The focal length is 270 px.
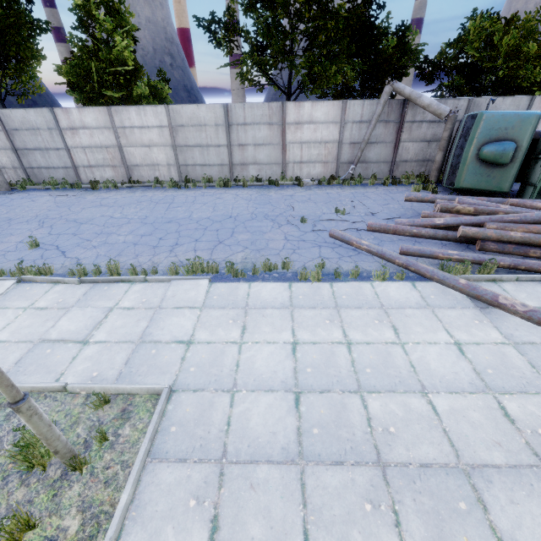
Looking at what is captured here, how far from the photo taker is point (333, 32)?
42.6ft

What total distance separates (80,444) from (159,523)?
159 centimetres

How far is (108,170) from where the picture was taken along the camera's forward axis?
15.0 m

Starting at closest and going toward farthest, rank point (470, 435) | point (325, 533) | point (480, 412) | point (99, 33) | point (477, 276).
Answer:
point (325, 533) → point (470, 435) → point (480, 412) → point (477, 276) → point (99, 33)

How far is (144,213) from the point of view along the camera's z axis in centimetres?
1120

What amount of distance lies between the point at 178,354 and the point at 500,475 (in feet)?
15.9

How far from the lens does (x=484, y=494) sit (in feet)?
10.3

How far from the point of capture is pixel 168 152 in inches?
570

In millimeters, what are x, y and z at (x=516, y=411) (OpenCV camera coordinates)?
(3581, 2046, 3932)

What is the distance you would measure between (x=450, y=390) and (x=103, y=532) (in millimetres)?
4892

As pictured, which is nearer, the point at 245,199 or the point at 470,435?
the point at 470,435

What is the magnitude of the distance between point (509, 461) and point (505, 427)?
0.48 metres

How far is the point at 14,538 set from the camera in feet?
9.17

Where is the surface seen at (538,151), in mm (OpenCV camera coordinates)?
(10418, -4610, 10500)

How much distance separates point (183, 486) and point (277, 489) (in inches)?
44.4

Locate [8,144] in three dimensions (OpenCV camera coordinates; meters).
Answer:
(-13.99, -6.73, 14.41)

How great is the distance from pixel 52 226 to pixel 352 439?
1203cm

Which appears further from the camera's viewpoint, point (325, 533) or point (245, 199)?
point (245, 199)

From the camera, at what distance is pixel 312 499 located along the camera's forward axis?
3.12 meters

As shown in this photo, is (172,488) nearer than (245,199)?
Yes

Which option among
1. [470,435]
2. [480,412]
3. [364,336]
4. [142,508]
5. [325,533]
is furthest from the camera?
[364,336]

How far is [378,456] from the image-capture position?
3482 millimetres

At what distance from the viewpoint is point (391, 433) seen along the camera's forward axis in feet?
12.2
